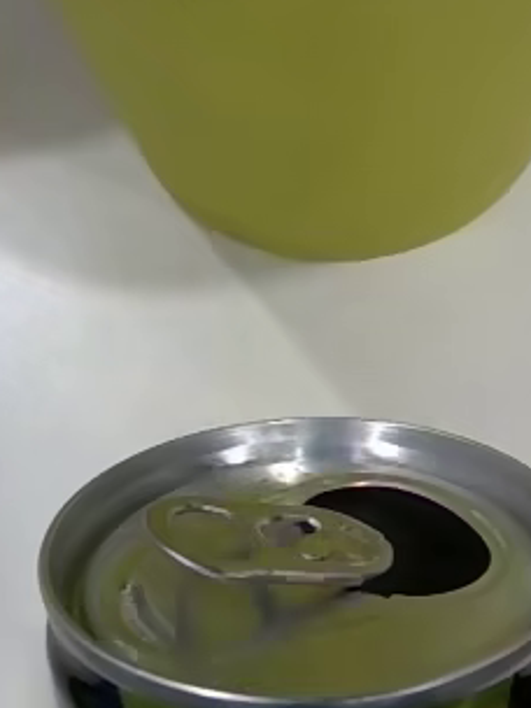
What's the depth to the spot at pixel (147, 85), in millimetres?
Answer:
234mm
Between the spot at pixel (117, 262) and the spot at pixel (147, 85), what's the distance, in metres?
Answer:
0.092m
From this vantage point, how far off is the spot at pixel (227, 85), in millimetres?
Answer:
217mm
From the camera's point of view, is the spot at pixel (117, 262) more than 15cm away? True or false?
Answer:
true
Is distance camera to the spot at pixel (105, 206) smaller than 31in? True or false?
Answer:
true
